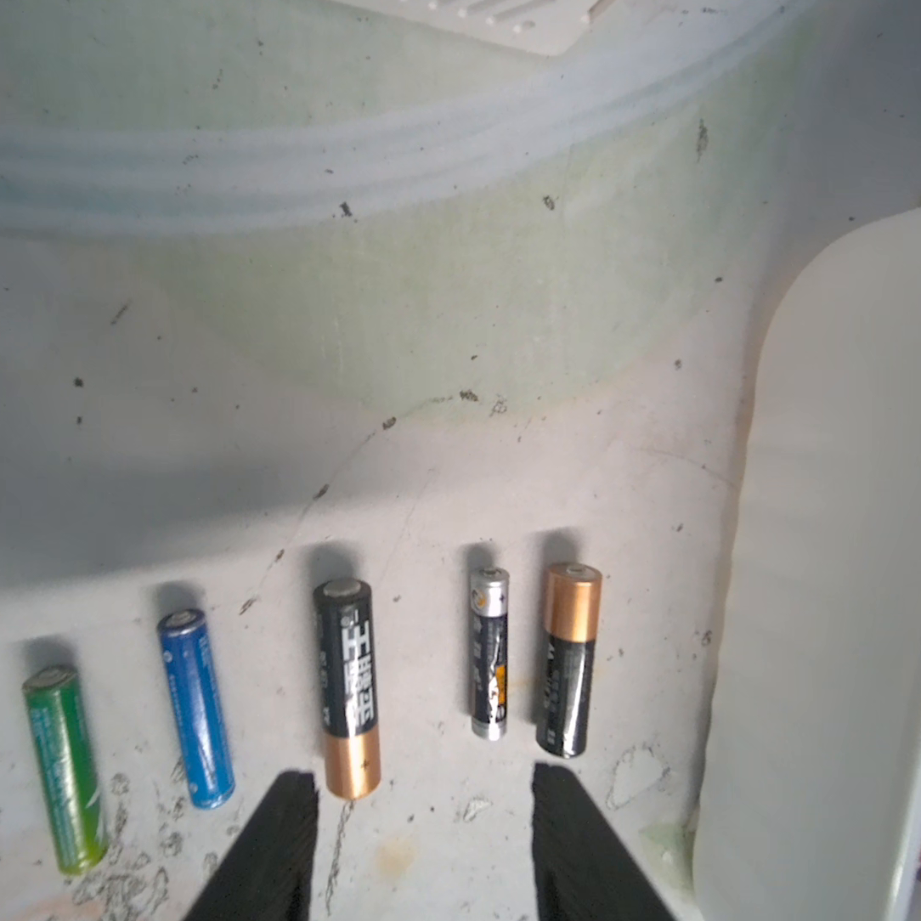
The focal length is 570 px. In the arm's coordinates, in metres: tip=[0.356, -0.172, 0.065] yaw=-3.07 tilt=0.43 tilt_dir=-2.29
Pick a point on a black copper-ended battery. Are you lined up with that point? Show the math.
Black copper-ended battery: pixel (341, 599)
Spot straight below the gripper: (371, 650)
Gap right in the image ≈ -0.006 m
Gap up in the image ≈ 0.012 m
Image right, in the arm's axes = (cos(yaw), sin(yaw)) = (cos(-3.07), sin(-3.07)) = (-0.997, -0.072)
Image up, in the arm's axes = (-sin(yaw), cos(yaw)) = (0.072, -0.997)
Move = gap right × image right + gap up × image up = -0.006 × (-0.997, -0.072) + 0.012 × (0.072, -0.997) = (0.007, -0.012) m
Target = tip + move = (0.356, -0.172) + (0.007, -0.012) = (0.363, -0.184) m
Distance to move = √(0.007² + (-0.012)²) = 0.014 m
Lined up (within 0.02 m)? 0.014 < 0.02, so yes
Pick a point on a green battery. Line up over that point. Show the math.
Green battery: pixel (53, 698)
Spot straight below the gripper: (371, 650)
Gap right in the image ≈ -0.066 m
Gap up in the image ≈ -0.002 m
Image right, in the arm's axes = (cos(yaw), sin(yaw)) = (cos(-3.07), sin(-3.07)) = (-0.997, -0.072)
Image up, in the arm's axes = (-sin(yaw), cos(yaw)) = (0.072, -0.997)
Move = gap right × image right + gap up × image up = -0.066 × (-0.997, -0.072) + (-0.002) × (0.072, -0.997) = (0.066, 0.007) m
Target = tip + move = (0.356, -0.172) + (0.066, 0.007) = (0.422, -0.165) m
Distance to move = √(0.066² + 0.007²) = 0.066 m
Already lined up (within 0.02 m)? 0.066 ≥ 0.02, so no
